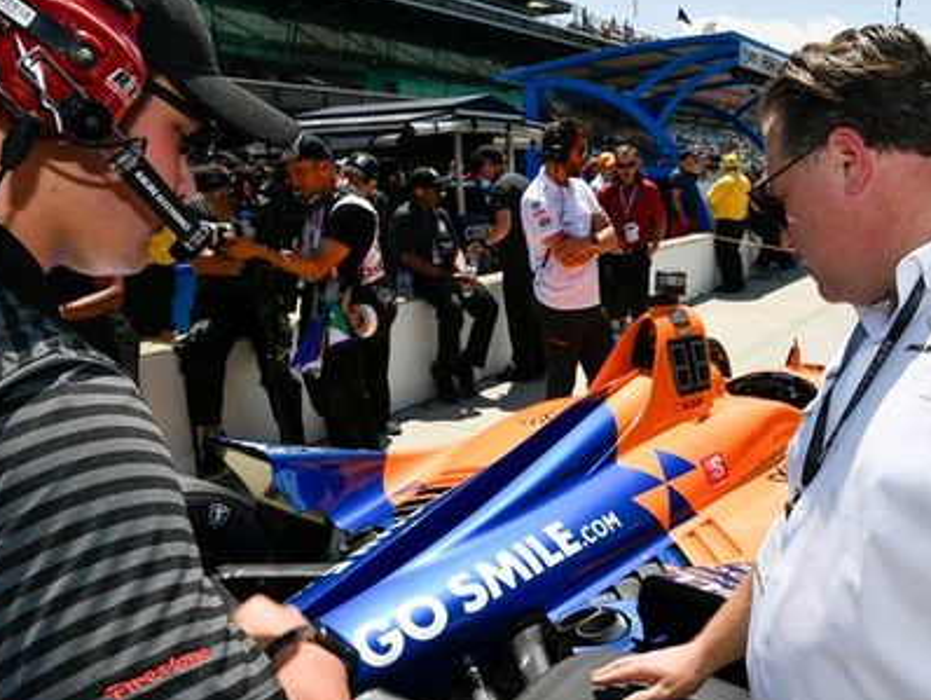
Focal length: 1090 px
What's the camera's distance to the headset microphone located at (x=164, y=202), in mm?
737 millimetres.
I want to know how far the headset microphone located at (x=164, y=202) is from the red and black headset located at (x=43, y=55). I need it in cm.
11.4 centimetres.
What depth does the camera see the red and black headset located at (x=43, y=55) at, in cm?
67.9 centimetres.
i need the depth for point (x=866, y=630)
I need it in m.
0.790 metres.
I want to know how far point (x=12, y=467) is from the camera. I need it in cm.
58.7 centimetres.
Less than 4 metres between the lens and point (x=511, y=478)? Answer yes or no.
Yes.
